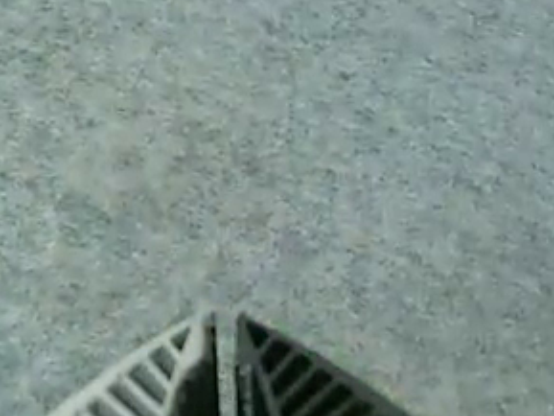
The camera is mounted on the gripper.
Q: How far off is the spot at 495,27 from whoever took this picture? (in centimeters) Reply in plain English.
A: Maybe 37.3 cm.
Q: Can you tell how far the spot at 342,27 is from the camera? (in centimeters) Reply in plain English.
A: Approximately 35.1 cm.
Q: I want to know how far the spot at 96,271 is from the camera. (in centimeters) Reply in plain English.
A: The spot at 96,271 sits about 25.4 cm away.
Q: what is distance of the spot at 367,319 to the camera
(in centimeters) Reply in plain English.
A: 26.4 cm.
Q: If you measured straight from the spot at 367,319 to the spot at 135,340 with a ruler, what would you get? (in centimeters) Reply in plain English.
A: Approximately 7.1 cm.
